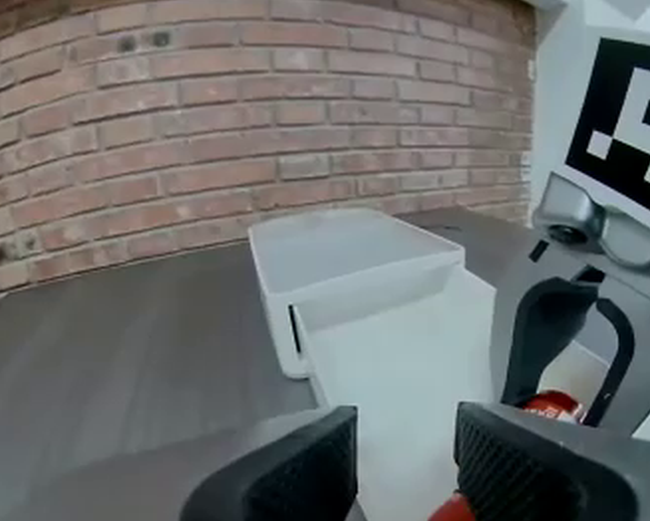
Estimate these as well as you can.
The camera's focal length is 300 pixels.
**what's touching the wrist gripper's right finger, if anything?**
Looks like something red, mostly hidden

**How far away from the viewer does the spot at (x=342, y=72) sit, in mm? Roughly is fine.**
approx. 645 mm

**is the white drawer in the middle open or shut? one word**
Open

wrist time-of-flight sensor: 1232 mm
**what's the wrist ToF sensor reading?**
The wrist ToF sensor reads 1232 mm.

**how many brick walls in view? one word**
One

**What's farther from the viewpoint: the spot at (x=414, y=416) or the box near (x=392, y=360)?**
the box near (x=392, y=360)

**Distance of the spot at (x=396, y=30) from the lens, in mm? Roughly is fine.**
approx. 632 mm

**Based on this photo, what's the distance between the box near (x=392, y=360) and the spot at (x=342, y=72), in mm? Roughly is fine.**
approx. 660 mm

